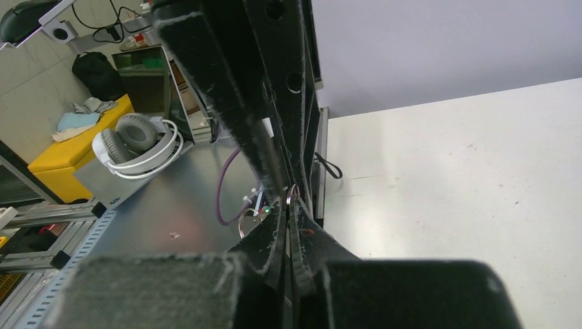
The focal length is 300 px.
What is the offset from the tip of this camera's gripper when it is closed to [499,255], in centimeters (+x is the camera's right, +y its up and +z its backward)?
(25.7, -9.1, -21.0)

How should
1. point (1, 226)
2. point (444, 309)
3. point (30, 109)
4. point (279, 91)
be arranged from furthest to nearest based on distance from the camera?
1. point (30, 109)
2. point (1, 226)
3. point (279, 91)
4. point (444, 309)

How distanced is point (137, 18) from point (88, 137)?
1871 mm

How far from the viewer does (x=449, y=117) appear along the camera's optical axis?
57.8 centimetres

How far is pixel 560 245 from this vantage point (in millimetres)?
349

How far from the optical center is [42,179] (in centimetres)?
201.8

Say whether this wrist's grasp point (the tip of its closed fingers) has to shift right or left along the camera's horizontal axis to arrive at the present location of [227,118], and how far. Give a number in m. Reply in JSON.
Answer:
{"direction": "left", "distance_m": 0.030}

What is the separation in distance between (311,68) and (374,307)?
147 mm

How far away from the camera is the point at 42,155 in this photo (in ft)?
6.886

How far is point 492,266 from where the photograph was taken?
352 mm

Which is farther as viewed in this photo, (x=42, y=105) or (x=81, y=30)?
(x=42, y=105)

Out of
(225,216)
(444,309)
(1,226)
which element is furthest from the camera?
(1,226)

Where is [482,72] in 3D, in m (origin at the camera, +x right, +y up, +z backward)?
(0.407, 0.201, -0.624)

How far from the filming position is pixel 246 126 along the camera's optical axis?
147 mm

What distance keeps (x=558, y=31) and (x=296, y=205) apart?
71.6cm

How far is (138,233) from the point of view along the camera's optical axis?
0.577 metres

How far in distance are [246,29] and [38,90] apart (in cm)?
278.2

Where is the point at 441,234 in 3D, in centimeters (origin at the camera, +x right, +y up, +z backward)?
(20.4, -9.2, -40.0)

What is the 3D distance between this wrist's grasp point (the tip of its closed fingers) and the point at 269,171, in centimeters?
2.3

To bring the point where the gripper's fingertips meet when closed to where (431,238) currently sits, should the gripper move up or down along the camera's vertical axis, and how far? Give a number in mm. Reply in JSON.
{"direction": "down", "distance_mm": 80}

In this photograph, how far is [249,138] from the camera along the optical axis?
5.97 inches

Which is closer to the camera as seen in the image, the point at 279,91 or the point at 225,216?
the point at 279,91

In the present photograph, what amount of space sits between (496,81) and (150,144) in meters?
0.832

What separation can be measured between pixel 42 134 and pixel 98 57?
2.532 ft

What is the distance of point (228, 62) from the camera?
133 millimetres

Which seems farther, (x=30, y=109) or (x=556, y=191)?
(x=30, y=109)

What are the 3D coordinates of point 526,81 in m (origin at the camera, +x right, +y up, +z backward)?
(0.500, 0.181, -0.625)
